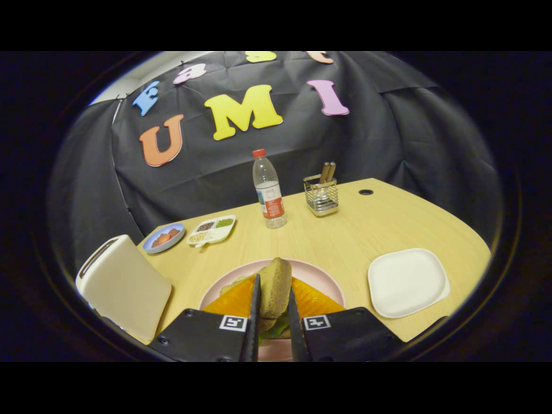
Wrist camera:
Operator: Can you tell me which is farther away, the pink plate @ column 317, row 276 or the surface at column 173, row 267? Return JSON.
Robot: {"value": "surface at column 173, row 267"}
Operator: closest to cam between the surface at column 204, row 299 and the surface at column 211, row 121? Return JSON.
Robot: {"value": "surface at column 204, row 299"}
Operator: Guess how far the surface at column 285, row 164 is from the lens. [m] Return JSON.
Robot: {"value_m": 0.729}
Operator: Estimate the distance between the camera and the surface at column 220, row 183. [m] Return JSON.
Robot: {"value_m": 0.735}
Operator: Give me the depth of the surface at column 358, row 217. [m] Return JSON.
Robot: {"value_m": 0.365}
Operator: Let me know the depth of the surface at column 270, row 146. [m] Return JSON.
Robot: {"value_m": 0.694}
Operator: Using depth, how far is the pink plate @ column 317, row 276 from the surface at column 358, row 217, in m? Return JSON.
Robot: {"value_m": 0.243}
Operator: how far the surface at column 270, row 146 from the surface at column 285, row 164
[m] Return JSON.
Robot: {"value_m": 0.130}
